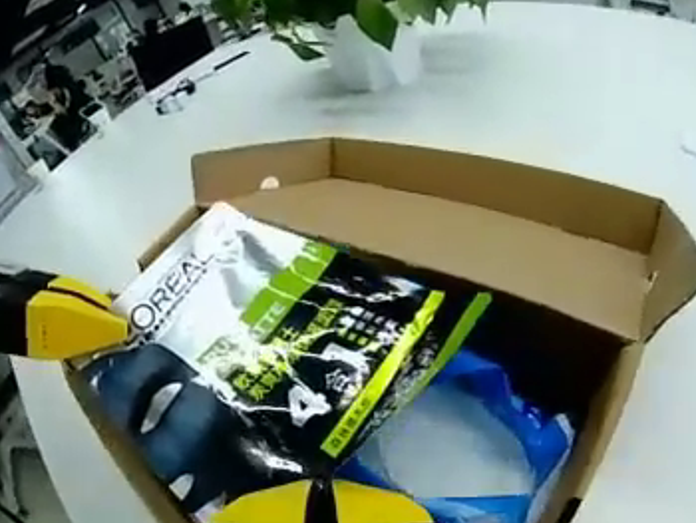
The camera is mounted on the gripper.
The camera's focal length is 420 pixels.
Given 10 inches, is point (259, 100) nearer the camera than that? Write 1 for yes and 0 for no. 0
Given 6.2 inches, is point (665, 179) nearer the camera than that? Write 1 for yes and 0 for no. 0
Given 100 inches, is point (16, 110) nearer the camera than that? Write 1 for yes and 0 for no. 0
